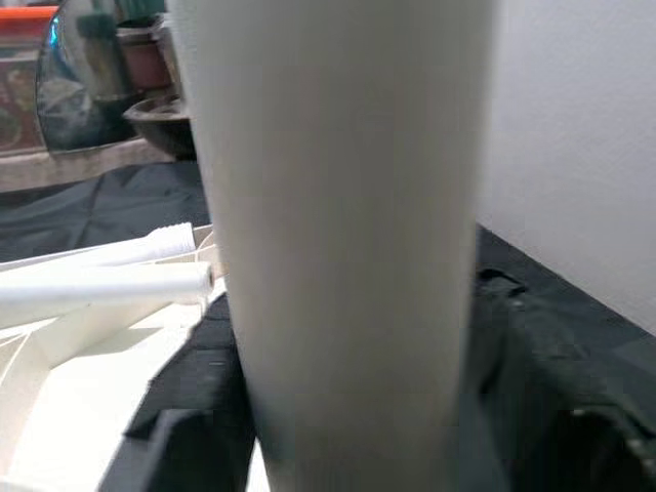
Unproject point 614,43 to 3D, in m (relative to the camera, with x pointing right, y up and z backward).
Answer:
(0.230, 0.159, -0.330)

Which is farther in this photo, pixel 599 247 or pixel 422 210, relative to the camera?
pixel 599 247

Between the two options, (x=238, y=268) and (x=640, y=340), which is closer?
(x=238, y=268)

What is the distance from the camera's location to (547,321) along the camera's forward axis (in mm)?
70

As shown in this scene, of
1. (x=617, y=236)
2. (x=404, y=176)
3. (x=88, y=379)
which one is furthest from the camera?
(x=617, y=236)

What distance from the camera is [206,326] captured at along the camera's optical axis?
2.85 inches

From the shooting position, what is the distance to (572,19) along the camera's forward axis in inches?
13.90

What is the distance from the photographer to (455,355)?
2.55 inches

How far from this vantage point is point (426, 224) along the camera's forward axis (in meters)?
0.052

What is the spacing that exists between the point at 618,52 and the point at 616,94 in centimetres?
3.2

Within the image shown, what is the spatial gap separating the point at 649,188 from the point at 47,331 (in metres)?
0.465

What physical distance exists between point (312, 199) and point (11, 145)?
3.390ft

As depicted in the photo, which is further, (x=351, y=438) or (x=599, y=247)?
(x=599, y=247)

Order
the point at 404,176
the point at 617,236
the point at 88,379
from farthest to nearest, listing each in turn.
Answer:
the point at 617,236
the point at 88,379
the point at 404,176

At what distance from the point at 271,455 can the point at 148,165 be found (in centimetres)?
69.0

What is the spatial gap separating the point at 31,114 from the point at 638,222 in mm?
1011

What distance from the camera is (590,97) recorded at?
1.164ft

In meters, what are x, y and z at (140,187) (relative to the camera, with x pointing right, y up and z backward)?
(-0.271, 0.078, -0.595)

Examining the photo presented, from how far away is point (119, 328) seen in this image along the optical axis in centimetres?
30.3

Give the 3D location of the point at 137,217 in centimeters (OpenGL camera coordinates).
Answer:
(-23.3, 2.9, -50.3)

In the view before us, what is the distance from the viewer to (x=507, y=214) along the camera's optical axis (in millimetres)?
461

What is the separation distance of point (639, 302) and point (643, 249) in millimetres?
50

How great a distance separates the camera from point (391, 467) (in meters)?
0.066
